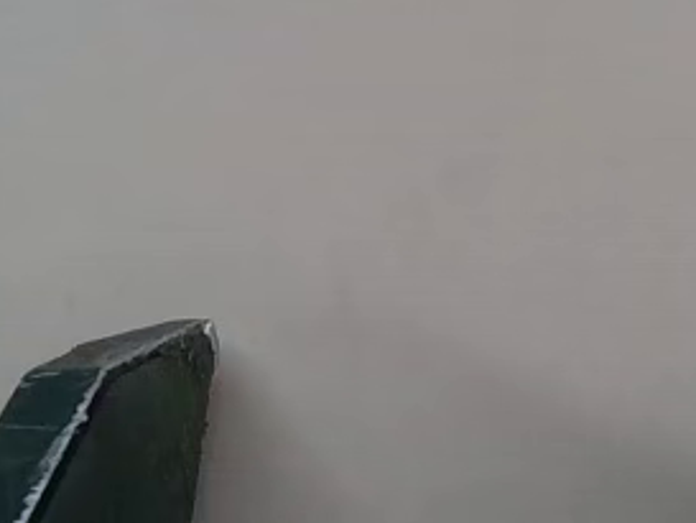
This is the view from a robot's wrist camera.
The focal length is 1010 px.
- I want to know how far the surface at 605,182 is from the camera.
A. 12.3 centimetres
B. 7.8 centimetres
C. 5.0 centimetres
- A.
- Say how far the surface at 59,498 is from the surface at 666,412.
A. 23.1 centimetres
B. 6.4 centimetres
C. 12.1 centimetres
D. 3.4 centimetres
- B.
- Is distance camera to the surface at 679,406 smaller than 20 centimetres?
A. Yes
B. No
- A.
